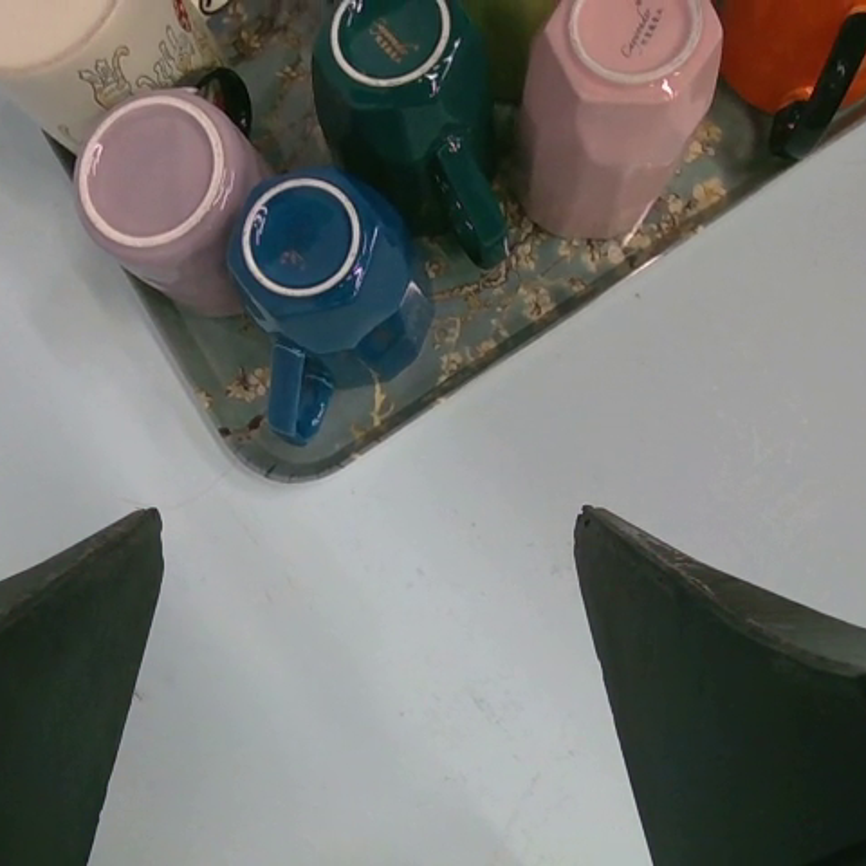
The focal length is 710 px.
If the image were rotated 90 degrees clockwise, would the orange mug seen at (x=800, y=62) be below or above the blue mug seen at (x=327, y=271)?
below
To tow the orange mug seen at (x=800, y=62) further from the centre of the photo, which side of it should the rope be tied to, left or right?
right
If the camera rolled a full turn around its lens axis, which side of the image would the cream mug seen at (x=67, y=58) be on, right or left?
left
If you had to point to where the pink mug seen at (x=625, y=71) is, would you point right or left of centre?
right
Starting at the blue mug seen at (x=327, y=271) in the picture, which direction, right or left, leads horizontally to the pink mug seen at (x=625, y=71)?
right
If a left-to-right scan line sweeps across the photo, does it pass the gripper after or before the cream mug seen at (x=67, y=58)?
after
